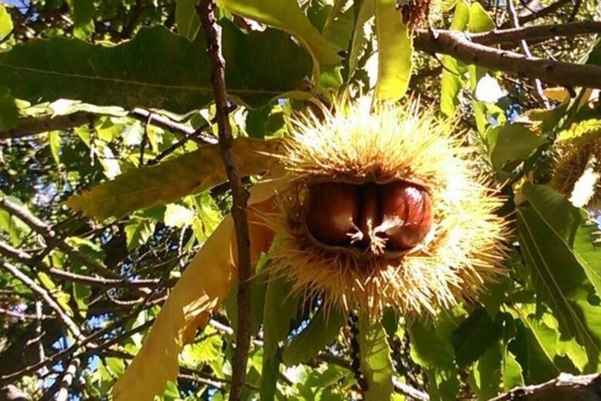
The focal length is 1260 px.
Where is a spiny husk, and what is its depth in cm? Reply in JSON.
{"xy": [387, 162], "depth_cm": 45.5}
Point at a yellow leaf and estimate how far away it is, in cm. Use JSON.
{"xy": [172, 178], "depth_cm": 47.6}
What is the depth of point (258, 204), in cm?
46.9
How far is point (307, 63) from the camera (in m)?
0.487
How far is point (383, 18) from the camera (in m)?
0.471
